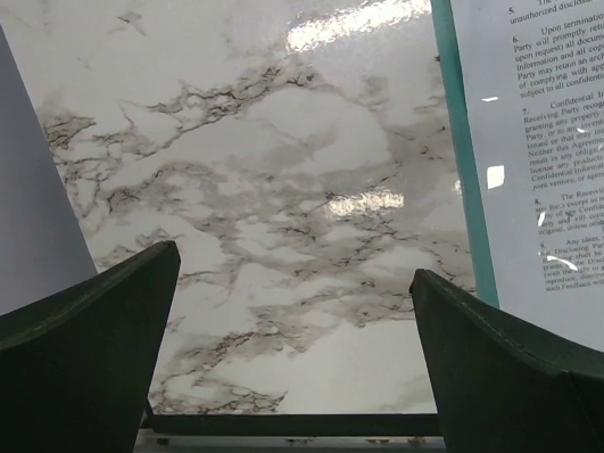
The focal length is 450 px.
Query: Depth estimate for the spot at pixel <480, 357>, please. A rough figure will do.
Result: 4 inches
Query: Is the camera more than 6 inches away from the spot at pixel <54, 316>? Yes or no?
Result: no
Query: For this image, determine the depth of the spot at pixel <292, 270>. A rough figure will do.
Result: 11 inches
